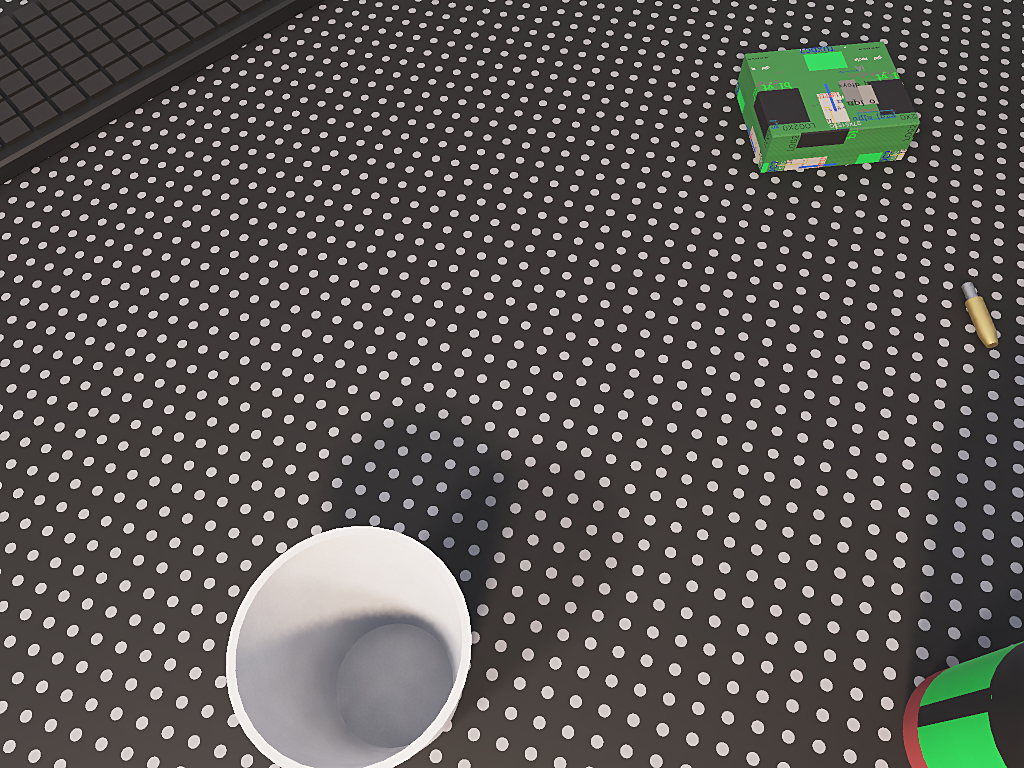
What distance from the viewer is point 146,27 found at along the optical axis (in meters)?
0.529

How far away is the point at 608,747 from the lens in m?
0.331

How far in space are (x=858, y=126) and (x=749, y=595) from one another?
0.271 m

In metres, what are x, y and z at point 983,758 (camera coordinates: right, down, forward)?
(0.160, 0.127, 0.271)

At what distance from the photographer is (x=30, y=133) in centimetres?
48.9

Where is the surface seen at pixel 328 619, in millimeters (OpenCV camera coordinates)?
(-74, 95, 321)

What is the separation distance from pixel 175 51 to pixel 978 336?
0.510 meters

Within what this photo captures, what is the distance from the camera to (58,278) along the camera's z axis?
1.492 ft

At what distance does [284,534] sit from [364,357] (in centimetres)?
10.1

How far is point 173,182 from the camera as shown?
48.6 centimetres

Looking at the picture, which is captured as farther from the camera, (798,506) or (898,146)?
(898,146)

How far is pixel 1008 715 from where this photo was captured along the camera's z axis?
25.4cm

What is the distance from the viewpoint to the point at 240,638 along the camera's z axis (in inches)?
10.44

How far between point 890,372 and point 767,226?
107 mm

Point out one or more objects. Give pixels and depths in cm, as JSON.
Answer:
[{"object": "plug", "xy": [980, 316], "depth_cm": 41.3}, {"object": "cup", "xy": [349, 651], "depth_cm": 34.9}]

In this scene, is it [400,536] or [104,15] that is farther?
[104,15]

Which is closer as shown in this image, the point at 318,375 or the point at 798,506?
the point at 798,506

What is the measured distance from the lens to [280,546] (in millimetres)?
376
